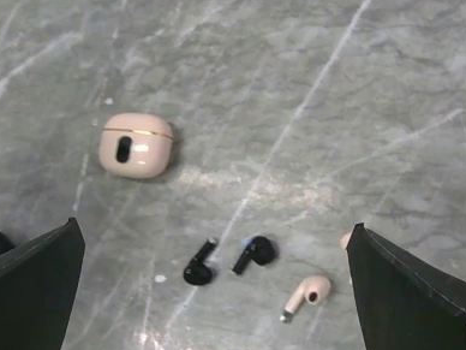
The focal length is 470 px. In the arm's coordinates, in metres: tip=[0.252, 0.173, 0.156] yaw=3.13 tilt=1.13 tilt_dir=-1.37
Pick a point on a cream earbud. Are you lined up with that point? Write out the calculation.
Cream earbud: pixel (314, 289)
Where the gripper would land if lowered straight down: (325, 258)
Gap right in the picture ≈ -0.004 m
Gap up in the picture ≈ -0.018 m
Picture right, in the arm's axes = (cos(yaw), sin(yaw)) = (cos(3.13), sin(3.13)) = (-1.000, 0.012)
Picture up, in the arm's axes = (-sin(yaw), cos(yaw)) = (-0.012, -1.000)
Move = gap right * picture right + gap up * picture up = -0.004 * (-1.000, 0.012) + (-0.018) * (-0.012, -1.000) = (0.004, 0.018) m
New position = tip + move = (0.252, 0.173) + (0.004, 0.018) = (0.256, 0.191) m
Length of the move = sqrt(0.004^2 + 0.018^2) = 0.018 m
Lined up (within 0.02 m)? 0.018 < 0.02, so yes
